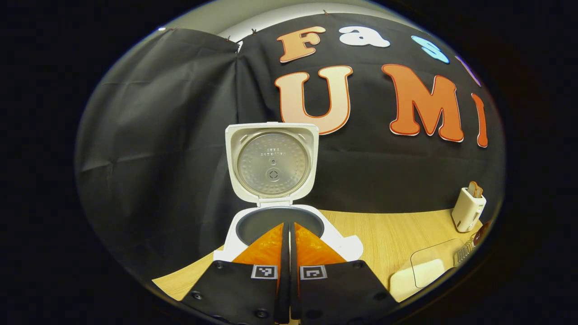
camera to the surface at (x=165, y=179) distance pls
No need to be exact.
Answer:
Close to 18 in.
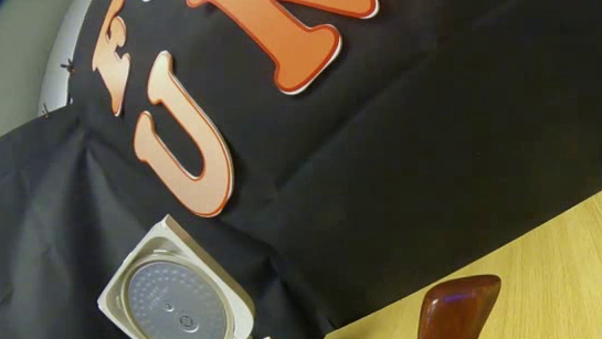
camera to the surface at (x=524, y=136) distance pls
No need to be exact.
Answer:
Close to 14 in.
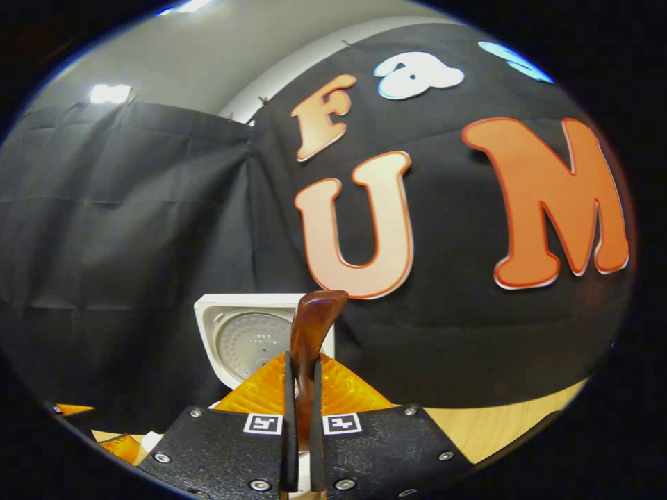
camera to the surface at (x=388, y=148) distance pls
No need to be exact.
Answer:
Close to 13 in.
